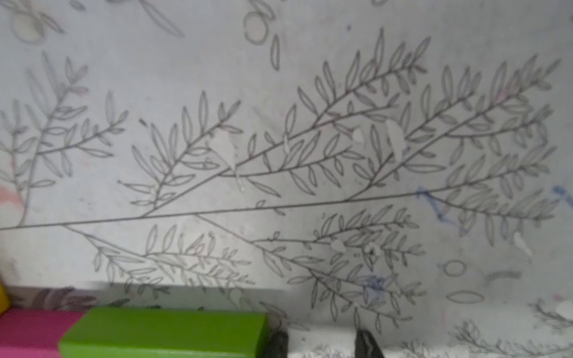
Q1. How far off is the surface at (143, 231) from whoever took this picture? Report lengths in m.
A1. 0.091

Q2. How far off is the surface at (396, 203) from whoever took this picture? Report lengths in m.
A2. 0.074

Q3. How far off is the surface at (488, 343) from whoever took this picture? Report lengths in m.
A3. 0.083

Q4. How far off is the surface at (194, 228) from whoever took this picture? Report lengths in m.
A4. 0.087

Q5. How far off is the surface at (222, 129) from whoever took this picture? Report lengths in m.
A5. 0.076

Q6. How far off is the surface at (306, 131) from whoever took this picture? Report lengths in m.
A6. 0.072

